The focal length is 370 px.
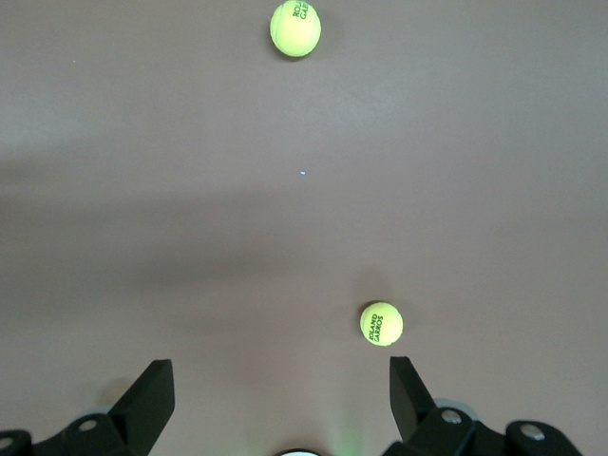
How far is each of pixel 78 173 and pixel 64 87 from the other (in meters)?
0.124

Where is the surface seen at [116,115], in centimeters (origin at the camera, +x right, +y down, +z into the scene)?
(-28.2, -17.0, 54.3)

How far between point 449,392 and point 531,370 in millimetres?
157

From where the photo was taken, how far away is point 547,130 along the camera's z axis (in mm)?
577

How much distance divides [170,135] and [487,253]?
1.799 feet

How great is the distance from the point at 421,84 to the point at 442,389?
538 mm

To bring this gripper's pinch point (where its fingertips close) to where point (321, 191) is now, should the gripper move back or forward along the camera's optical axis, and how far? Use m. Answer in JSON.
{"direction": "forward", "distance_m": 0.419}

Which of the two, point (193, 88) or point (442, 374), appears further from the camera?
point (442, 374)

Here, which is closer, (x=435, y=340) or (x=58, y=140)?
(x=58, y=140)

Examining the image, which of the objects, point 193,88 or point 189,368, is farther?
point 189,368

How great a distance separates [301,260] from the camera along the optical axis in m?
0.608

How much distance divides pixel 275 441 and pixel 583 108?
77.7 cm

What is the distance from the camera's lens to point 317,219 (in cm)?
59.3

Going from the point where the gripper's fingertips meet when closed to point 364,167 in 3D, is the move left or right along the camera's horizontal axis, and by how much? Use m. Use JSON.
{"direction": "right", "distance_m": 0.102}

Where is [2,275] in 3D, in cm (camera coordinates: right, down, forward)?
(-49.2, 7.4, 58.9)

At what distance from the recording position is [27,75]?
524 mm

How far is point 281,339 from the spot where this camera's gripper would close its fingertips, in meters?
0.495

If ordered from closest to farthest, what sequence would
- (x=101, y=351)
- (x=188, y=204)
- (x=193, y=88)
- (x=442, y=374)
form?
(x=193, y=88) < (x=188, y=204) < (x=101, y=351) < (x=442, y=374)

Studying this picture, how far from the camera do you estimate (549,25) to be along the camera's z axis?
54.2cm

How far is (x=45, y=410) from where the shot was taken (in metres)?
0.650

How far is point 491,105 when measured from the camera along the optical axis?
565mm

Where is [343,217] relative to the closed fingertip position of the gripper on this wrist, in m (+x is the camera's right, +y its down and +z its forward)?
(0.071, -0.080, 0.430)

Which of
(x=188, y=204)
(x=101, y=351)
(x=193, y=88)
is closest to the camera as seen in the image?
(x=193, y=88)

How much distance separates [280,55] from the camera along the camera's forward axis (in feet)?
1.753

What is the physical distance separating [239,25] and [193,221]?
0.300 m

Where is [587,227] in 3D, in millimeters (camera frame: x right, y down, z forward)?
(478, -3, 618)

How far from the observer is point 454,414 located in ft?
0.340
